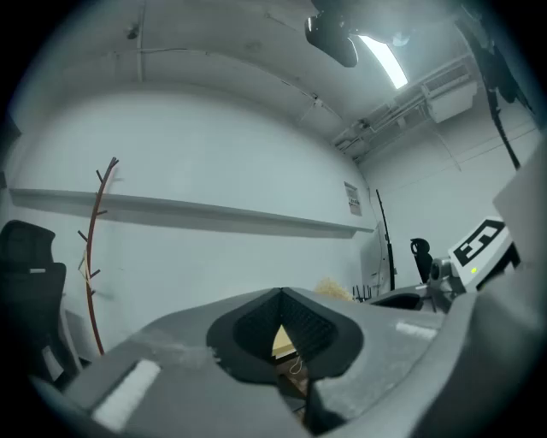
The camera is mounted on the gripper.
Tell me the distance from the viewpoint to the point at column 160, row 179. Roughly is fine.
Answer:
66 centimeters
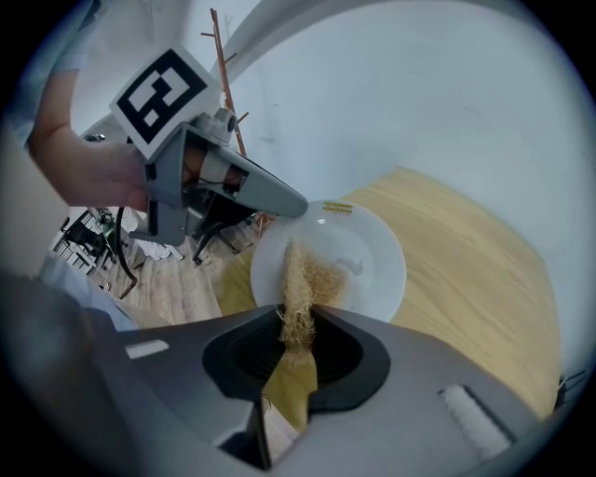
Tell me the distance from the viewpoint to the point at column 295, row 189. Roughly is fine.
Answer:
94 centimeters
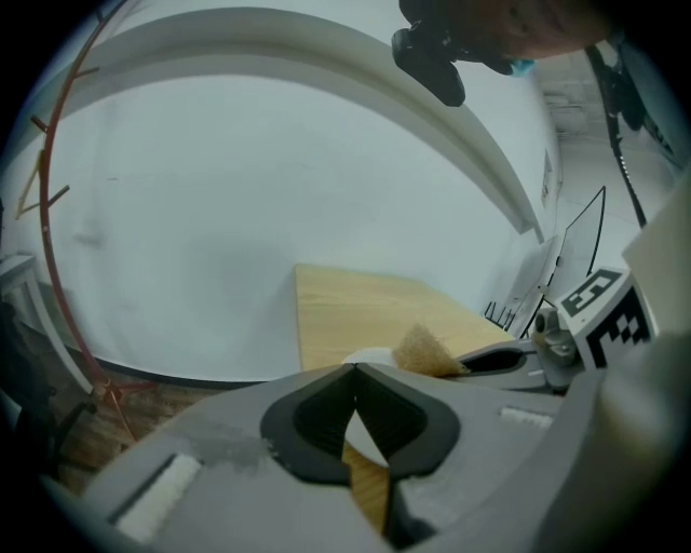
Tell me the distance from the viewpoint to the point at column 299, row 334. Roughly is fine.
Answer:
23 centimeters
